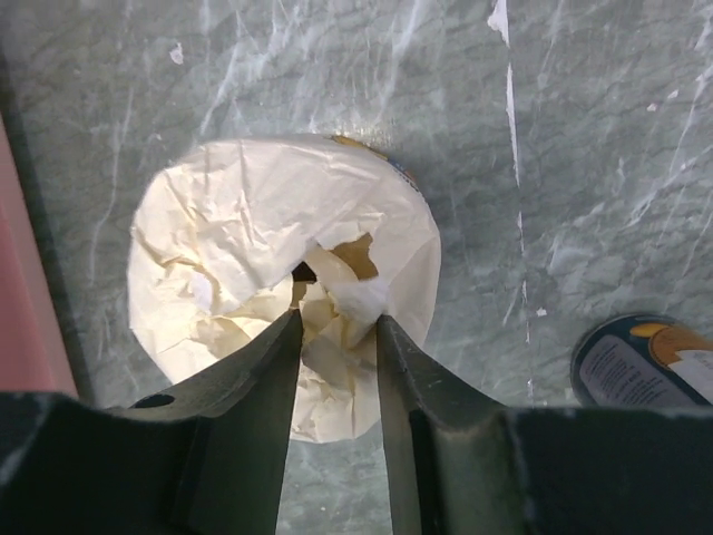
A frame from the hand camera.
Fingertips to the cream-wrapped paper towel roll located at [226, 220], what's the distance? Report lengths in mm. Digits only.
50
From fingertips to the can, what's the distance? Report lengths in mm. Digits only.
156
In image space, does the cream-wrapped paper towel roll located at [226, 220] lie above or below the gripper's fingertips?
above
